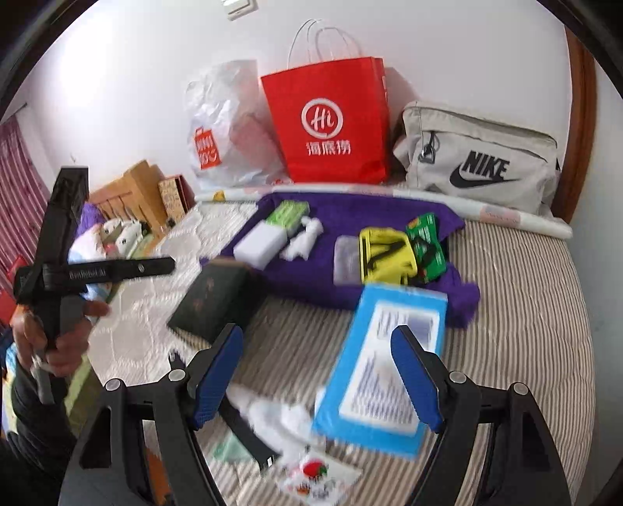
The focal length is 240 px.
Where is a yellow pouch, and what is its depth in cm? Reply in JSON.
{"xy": [386, 252], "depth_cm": 31.9}
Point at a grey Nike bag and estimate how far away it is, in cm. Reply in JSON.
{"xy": [451, 151], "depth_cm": 34.1}
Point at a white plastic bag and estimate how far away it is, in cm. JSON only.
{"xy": [232, 150], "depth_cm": 45.9}
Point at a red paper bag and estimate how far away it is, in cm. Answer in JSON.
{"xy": [329, 111], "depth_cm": 38.9}
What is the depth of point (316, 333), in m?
0.28
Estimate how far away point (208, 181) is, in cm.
55.7
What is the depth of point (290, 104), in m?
0.40
